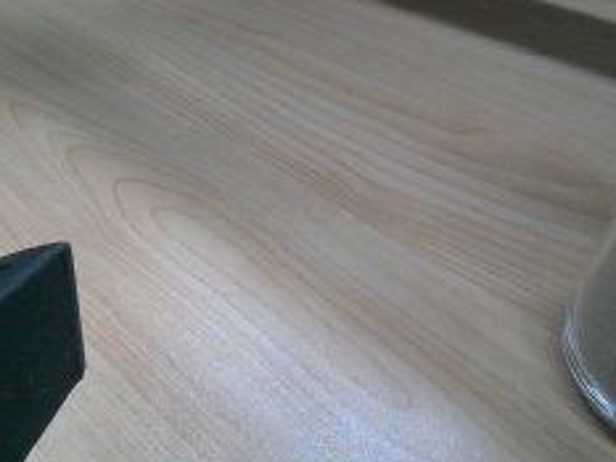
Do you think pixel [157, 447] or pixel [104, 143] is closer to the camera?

Pixel [157, 447]

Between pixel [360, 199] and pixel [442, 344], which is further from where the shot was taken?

Pixel [360, 199]

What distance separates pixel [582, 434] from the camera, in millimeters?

201 millimeters

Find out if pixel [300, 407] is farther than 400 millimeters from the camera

No

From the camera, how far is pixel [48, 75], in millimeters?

369 millimeters

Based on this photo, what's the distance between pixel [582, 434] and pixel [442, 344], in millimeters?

56 millimeters

